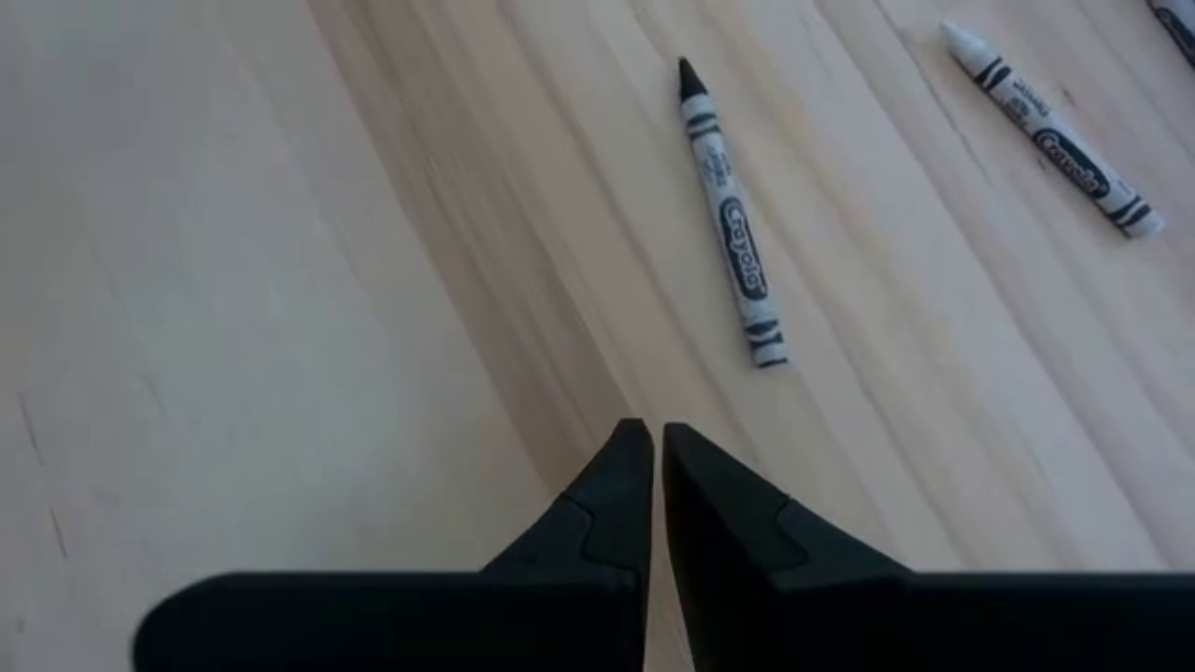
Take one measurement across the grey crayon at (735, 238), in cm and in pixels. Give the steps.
Real size ≈ 9.2 cm
Edge pixels: (682, 56), (773, 364)
Apparent size = √((773 − 682)² + (364 − 56)²) = 321 px
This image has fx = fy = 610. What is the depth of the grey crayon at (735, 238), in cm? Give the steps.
Distance = focal length × real size ÷ apparent size = 610 × 9.2 ÷ 321 = 17.5 cm
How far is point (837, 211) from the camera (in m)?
0.176
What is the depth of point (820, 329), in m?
0.167
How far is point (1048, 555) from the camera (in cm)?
16.3
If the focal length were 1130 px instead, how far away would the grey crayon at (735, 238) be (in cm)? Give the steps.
Distance = focal length × real size ÷ apparent size = 1130 × 9.2 ÷ 321 = 32.4 cm
